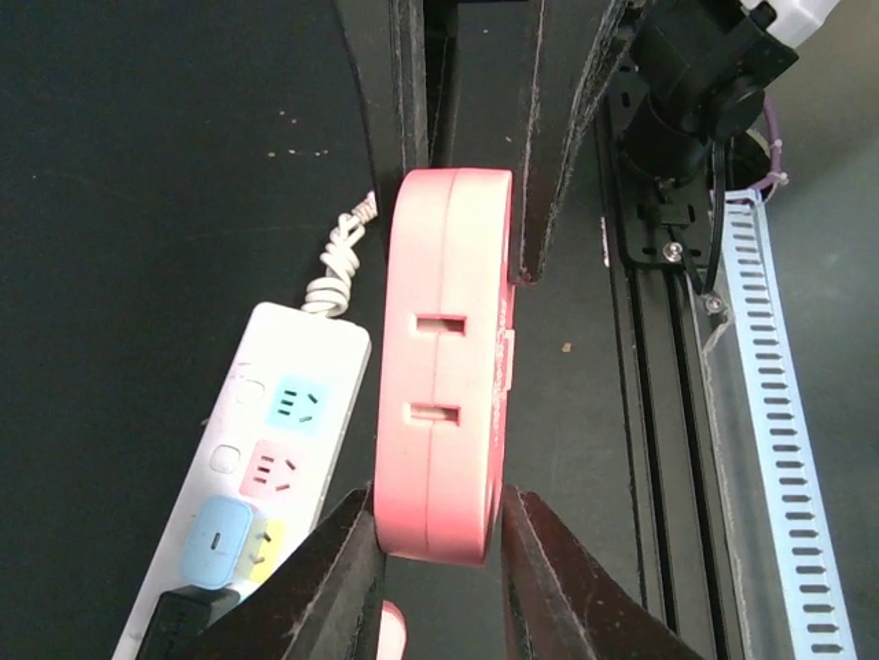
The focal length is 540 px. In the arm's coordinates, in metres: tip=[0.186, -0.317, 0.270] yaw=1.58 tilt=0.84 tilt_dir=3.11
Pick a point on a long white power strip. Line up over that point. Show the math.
Long white power strip: pixel (249, 505)
Where the gripper would land: (444, 520)
Offset right in the picture: about -0.093 m
Offset up in the picture: about 0.017 m
Picture right, in the arm's axes = (cos(yaw), sin(yaw)) = (cos(1.58), sin(1.58)) = (-0.009, 1.000)
Picture up, in the arm's axes = (-sin(yaw), cos(yaw)) = (-1.000, -0.009)
Move = offset right * picture right + offset up * picture up = -0.093 * (-0.009, 1.000) + 0.017 * (-1.000, -0.009) = (-0.016, -0.093) m
Goal = tip + move = (0.186, -0.317) + (-0.016, -0.093) = (0.170, -0.410) m
Length of the move = sqrt((-0.016)^2 + (-0.093)^2) = 0.094 m
Lined up already (within 0.02 m)? 0.094 >= 0.02, so no
